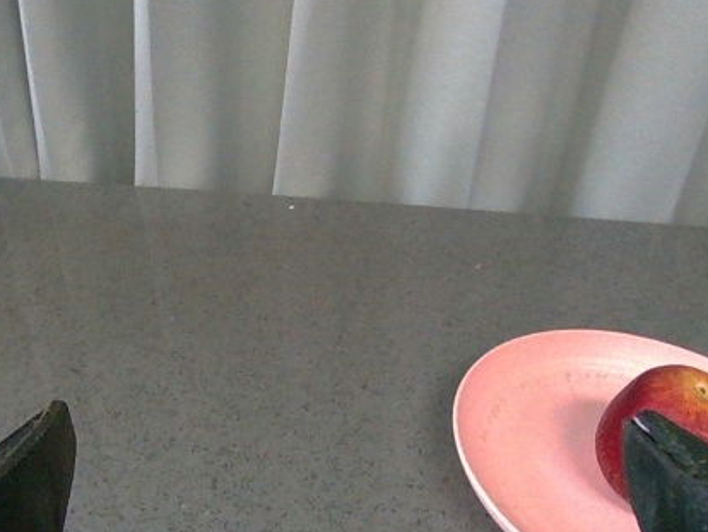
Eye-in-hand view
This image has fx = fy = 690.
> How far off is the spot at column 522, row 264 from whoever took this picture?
65.2 centimetres
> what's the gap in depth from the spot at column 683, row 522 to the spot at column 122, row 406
35.2 centimetres
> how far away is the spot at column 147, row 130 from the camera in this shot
70.4 centimetres
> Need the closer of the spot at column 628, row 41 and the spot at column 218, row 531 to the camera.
the spot at column 218, row 531
